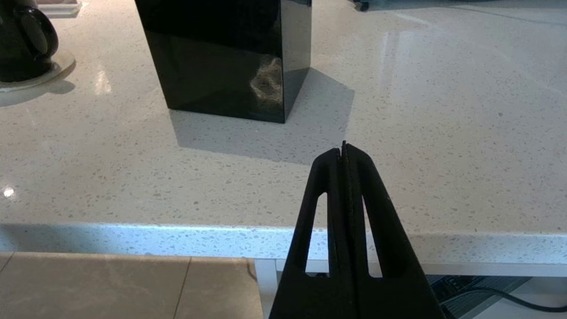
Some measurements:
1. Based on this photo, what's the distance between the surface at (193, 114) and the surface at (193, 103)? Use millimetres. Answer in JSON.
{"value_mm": 12}
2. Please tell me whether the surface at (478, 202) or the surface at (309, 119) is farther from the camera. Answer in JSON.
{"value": "surface at (309, 119)"}
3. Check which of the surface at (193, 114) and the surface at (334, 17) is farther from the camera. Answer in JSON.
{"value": "surface at (334, 17)"}
